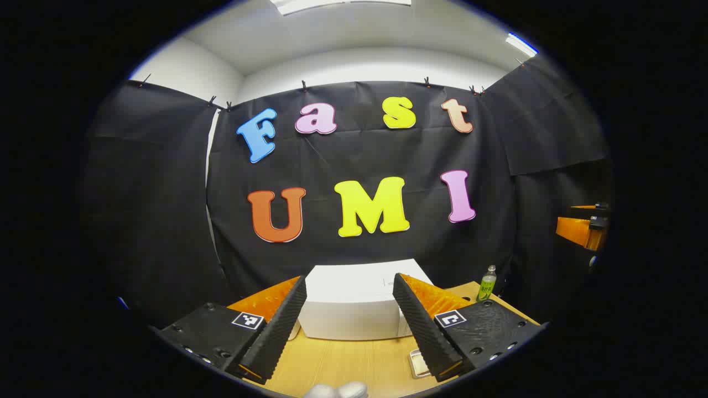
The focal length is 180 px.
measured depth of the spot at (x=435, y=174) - 80.3 cm
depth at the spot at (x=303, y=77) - 82.2 cm
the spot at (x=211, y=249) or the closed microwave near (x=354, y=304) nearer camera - the closed microwave near (x=354, y=304)
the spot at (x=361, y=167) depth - 80.8 cm
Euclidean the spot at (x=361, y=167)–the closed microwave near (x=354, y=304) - 64.6 cm
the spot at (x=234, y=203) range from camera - 75.8 cm
